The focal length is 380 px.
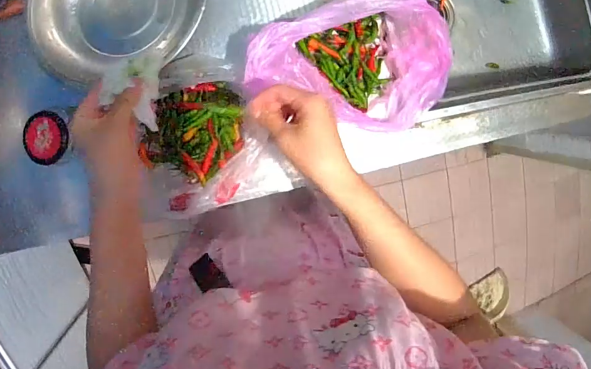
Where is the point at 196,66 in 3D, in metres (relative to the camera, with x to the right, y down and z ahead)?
(-0.138, -0.169, 0.513)

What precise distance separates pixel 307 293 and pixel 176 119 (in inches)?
12.29

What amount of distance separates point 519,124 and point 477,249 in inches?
43.62

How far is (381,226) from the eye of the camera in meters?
0.371

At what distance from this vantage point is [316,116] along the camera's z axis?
0.355 metres

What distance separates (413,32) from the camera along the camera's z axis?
1.715 ft

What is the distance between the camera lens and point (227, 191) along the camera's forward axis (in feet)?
1.743

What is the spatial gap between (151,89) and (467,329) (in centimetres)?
38.2

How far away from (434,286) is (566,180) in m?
1.678

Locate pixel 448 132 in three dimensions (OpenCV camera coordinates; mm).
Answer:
(256, -85, 601)

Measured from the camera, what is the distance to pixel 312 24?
43.2 centimetres

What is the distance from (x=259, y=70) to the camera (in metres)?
0.437

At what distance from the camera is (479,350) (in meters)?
0.285

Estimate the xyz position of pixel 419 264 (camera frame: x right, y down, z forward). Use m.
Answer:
(0.126, 0.081, 0.368)

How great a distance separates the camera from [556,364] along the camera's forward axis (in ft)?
0.781

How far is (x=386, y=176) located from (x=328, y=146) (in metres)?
1.104

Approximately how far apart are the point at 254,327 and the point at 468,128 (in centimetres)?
49.3

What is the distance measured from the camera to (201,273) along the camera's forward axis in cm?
43.8
